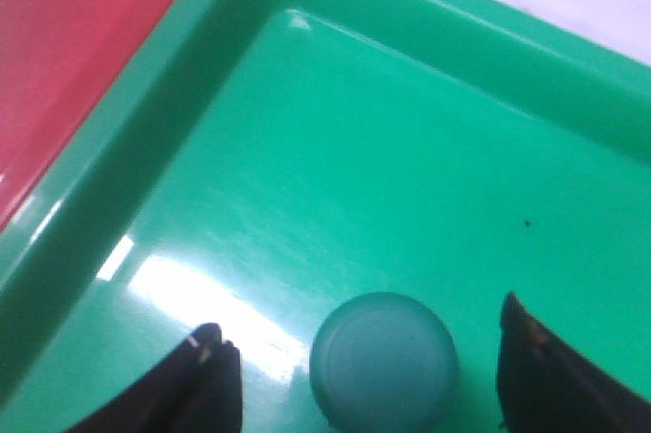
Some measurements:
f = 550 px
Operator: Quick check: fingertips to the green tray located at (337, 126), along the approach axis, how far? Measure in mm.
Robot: 149
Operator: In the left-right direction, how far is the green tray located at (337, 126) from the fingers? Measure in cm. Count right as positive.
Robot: -1.2
